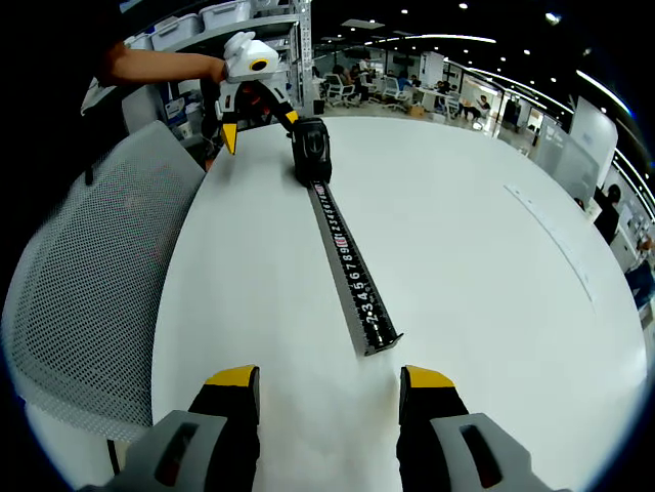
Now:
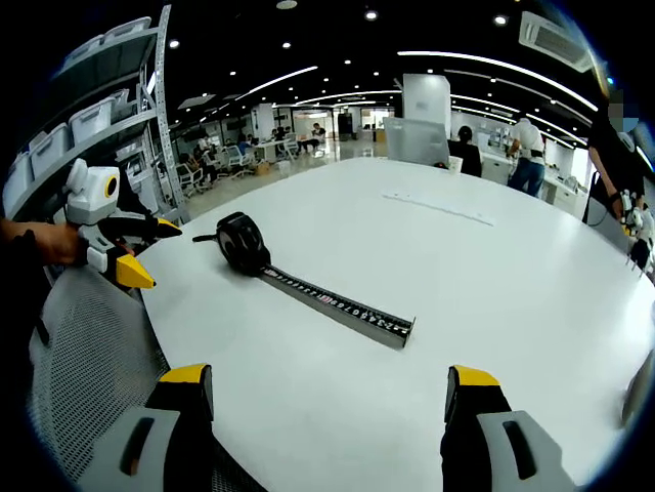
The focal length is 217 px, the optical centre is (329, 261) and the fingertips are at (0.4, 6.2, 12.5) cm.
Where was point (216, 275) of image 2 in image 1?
[278, 169]
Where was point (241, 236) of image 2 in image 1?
[304, 140]
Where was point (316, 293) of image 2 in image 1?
[338, 231]
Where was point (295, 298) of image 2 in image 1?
[318, 225]
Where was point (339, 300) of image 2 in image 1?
[351, 252]
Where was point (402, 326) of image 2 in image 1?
[384, 332]
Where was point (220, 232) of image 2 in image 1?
[292, 130]
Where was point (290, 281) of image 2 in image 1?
[328, 205]
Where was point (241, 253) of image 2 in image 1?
[300, 158]
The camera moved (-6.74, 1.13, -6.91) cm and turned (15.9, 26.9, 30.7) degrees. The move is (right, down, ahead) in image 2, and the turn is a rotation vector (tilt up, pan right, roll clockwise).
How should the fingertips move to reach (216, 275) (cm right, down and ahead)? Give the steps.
In image 1: (278, 169)
Lens distortion: small
With the camera's turn undone = (278, 169) rotated by (-15.9, -26.9, -30.7) degrees = (121, 294)
Parallax in x = 121 - 216 = -95 px
Pixels from centre = 121 - 329 = -208 px
Depth = (focal length * move right - pixels from centre * move ahead) / parallax = (217 * (-6.74) - (-208) * (-6.91)) / (-95) = (-1462.58 - 1437.28) / (-95) = -2899.86 / (-95) = 30.5 cm
Right of the camera ~ -17.6 cm
Down from the camera ~ 2.1 cm
From the fingertips = (right, down, depth) - fingertips = (-17.6, 2.1, 30.5) - (0.4, 6.2, 12.5) = (-18.0, -4.1, 18.0) cm
Is that point where the fingertips would close? no
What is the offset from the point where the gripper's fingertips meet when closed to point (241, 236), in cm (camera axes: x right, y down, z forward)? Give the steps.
In image 1: (304, 140)
Lens distortion: large, but it has little effect on this depth
With the camera's turn undone = (304, 140) rotated by (-15.9, -26.9, -30.7) degrees = (144, 251)
Parallax in x = 144 - 241 = -97 px
Pixels from centre = 144 - 329 = -185 px
Depth = (focal length * move right - pixels from centre * move ahead) / parallax = (217 * (-6.74) - (-185) * (-6.91)) / (-97) = (-1462.58 - 1278.35) / (-97) = -2740.93 / (-97) = 28.3 cm
Right of the camera ~ -12.3 cm
Down from the camera ~ -3.5 cm
From the fingertips = (right, down, depth) - fingertips = (-12.3, -3.5, 28.3) - (0.4, 6.2, 12.5) = (-12.7, -9.7, 15.8) cm
Is that point where the fingertips would close? no
